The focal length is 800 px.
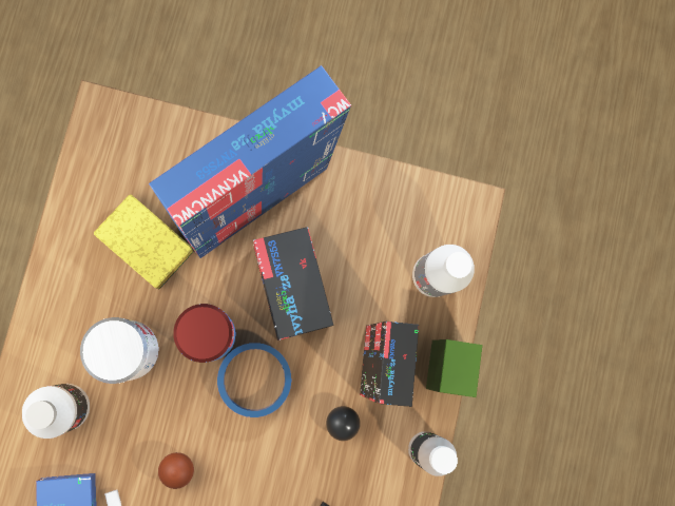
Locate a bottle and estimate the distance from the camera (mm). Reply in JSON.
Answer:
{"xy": [55, 410], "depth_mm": 877}

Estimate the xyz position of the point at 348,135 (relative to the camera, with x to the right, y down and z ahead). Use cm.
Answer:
(2.7, -29.2, 198.2)

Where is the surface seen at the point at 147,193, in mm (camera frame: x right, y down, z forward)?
(-245, -77, 1026)

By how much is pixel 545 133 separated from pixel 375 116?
438 mm

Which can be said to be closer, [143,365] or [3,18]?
[143,365]

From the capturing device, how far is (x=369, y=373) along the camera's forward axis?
0.95m

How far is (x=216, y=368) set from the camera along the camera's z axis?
39.72 inches

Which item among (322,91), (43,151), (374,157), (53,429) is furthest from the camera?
(43,151)

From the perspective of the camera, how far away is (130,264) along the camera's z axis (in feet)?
3.22

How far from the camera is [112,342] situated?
2.930 feet

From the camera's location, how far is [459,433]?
1921 millimetres

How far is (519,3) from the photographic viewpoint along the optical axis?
6.786 feet

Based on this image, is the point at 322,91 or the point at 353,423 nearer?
the point at 322,91

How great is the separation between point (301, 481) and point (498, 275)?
1095 mm

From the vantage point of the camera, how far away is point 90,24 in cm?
195.1

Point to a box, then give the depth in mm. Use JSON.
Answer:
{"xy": [292, 283], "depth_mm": 959}

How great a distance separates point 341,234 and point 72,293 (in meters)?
0.35

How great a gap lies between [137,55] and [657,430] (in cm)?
157.7

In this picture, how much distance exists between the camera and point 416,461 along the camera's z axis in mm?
980
